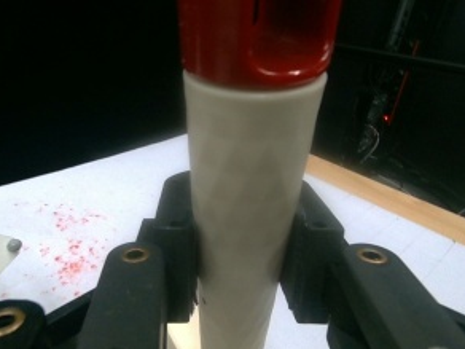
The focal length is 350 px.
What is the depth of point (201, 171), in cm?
7.0
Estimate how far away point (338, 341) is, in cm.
7.3
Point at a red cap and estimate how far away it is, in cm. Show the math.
Location: (258, 50)
Edges: (182, 43), (333, 43)
Apparent span = 333 − 182 = 151 px
Real span ≈ 2.5 cm
Depth = focal length × real span ÷ apparent span = 350 × 2.5 ÷ 151 = 5.8 cm
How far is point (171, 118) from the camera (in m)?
1.390
